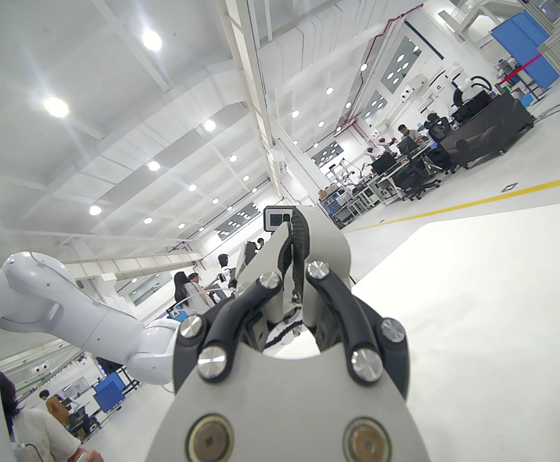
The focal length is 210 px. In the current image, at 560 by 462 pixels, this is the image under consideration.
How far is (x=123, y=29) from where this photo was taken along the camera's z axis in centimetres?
193.2

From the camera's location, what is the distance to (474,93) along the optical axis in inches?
119.12

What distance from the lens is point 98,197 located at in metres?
3.38

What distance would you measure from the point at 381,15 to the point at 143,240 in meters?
7.46

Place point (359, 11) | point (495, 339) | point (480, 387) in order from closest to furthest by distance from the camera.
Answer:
point (480, 387) → point (495, 339) → point (359, 11)

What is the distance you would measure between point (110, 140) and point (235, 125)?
88.80 inches

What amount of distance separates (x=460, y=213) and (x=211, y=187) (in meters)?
5.10

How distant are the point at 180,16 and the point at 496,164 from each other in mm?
4384

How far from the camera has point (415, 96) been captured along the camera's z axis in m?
5.61

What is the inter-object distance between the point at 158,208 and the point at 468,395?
5640 mm

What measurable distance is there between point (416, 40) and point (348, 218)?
4968mm

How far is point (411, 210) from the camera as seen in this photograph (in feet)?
12.22

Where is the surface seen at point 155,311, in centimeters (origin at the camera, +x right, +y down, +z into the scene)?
(-346.2, 250.9, 557.3)

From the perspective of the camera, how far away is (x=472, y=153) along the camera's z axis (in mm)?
3128

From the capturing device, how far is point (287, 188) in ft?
21.69

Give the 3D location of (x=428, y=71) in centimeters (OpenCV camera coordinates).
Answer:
(389.7, -395.4, 515.8)

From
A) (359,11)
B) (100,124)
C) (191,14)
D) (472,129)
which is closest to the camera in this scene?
(191,14)

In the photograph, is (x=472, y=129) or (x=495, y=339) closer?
(x=495, y=339)

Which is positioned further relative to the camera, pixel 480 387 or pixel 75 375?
pixel 75 375

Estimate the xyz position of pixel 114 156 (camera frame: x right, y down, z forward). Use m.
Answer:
(-2.470, -0.962, 2.950)

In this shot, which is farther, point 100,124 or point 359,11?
point 359,11

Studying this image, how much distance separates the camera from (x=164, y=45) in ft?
7.65

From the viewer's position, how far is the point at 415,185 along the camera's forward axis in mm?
4176
